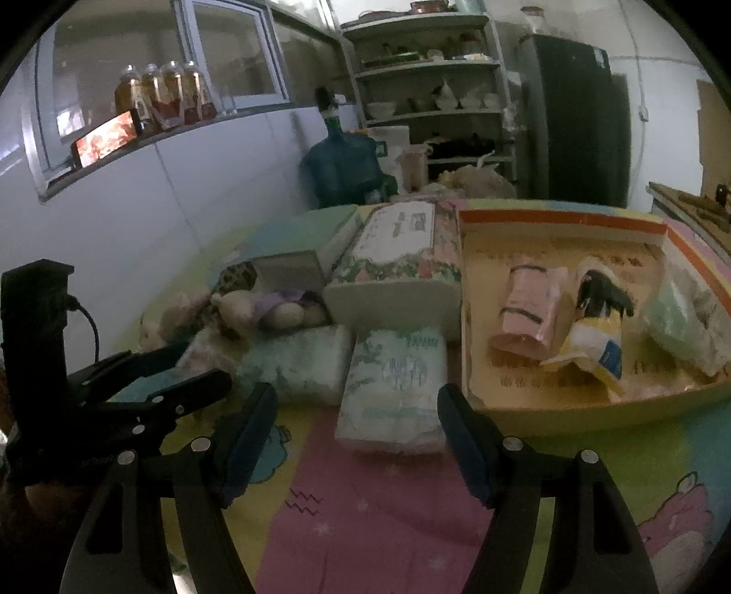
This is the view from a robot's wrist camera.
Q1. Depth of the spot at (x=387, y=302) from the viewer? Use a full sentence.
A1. The distance from the camera to the spot at (x=387, y=302) is 165 millimetres.

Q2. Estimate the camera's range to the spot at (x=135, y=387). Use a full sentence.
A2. Along the camera's viewing axis, the spot at (x=135, y=387) is 222 millimetres out.

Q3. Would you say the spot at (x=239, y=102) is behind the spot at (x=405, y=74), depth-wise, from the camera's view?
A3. no

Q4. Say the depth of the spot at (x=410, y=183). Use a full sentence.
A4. The depth of the spot at (x=410, y=183) is 1275 millimetres.

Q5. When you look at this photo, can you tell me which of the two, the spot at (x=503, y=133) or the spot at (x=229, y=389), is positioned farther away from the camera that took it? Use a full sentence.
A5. Seen from the camera, of the spot at (x=503, y=133) and the spot at (x=229, y=389) the further one is the spot at (x=503, y=133).

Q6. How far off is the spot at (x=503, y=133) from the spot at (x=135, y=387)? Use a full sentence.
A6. In the real scene, the spot at (x=135, y=387) and the spot at (x=503, y=133) are separated by 2099 millimetres, point to point.

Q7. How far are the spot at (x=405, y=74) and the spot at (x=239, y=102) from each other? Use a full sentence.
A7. As the crow flies, the spot at (x=405, y=74) to the spot at (x=239, y=102) is 1383 millimetres.

